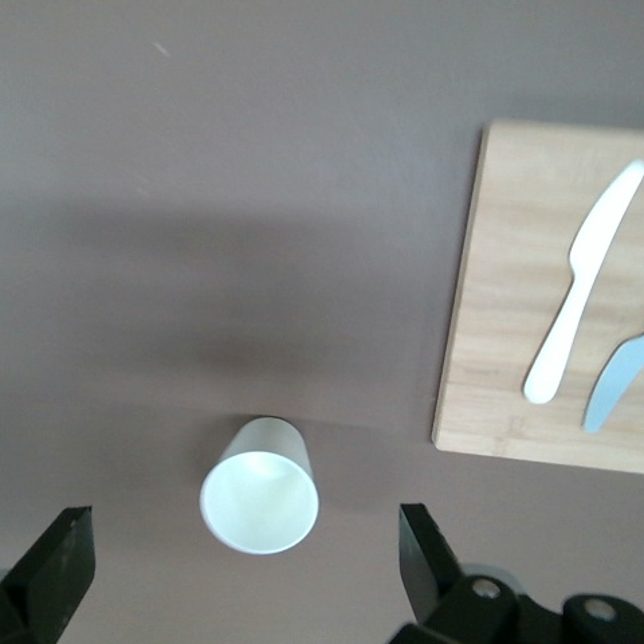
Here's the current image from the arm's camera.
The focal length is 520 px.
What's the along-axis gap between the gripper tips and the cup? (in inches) 8.6 inches
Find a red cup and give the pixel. I can't spot any red cup.
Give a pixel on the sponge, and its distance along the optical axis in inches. I can't spot any sponge.
